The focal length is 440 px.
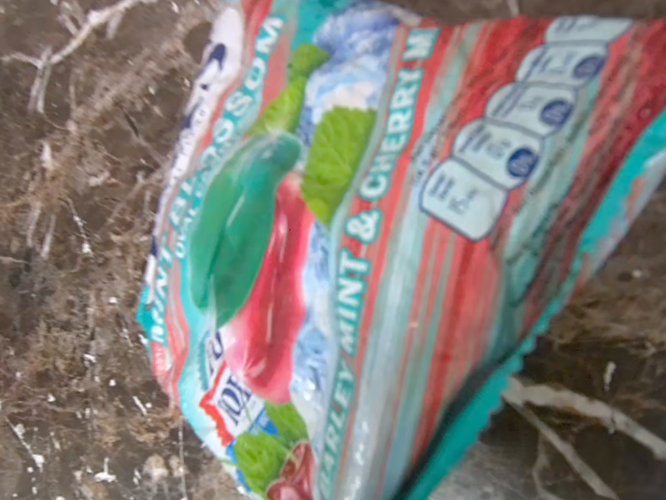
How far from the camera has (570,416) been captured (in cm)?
11.5

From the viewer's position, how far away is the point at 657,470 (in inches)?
4.15

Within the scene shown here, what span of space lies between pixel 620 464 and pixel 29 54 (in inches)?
12.61

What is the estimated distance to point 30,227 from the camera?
243mm

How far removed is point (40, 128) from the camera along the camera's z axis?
0.798 feet

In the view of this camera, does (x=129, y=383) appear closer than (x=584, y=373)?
No

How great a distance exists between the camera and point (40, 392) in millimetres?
231

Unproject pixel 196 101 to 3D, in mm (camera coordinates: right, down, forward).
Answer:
(-43, -43, 142)

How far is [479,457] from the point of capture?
4.90 inches

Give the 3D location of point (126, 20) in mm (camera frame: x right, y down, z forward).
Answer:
(-97, -99, 213)

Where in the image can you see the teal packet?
[382, 223]

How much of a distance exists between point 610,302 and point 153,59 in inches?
7.80

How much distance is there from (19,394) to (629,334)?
0.946 feet

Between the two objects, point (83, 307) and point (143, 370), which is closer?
point (143, 370)

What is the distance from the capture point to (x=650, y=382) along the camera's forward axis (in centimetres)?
10.8

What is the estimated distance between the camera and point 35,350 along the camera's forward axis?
0.771 ft

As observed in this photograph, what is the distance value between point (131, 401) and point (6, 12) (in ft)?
0.749

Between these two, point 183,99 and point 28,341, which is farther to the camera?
point 28,341
